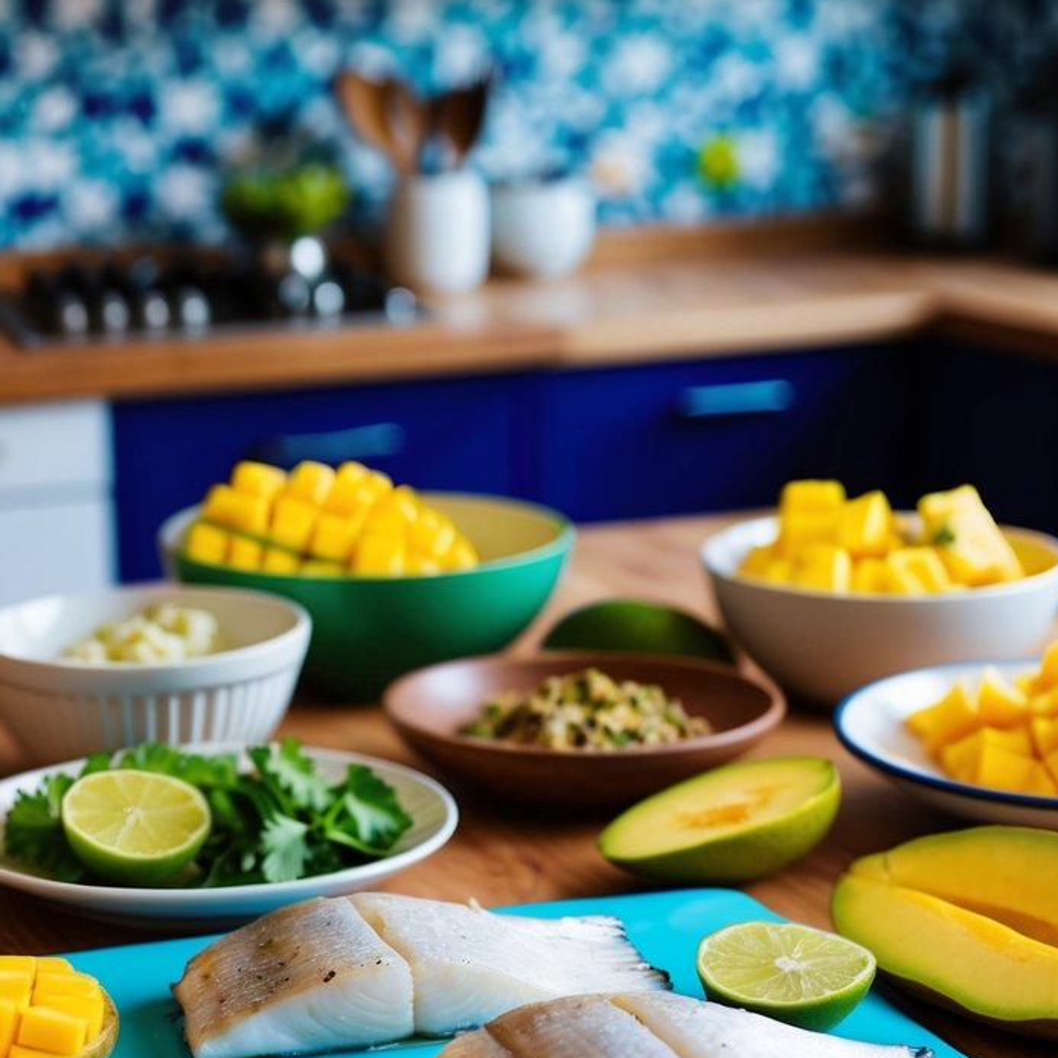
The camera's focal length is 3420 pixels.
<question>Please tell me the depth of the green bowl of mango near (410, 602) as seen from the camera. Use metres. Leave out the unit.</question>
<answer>1.400</answer>
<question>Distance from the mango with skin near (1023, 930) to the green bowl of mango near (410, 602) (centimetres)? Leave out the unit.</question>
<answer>36.0</answer>
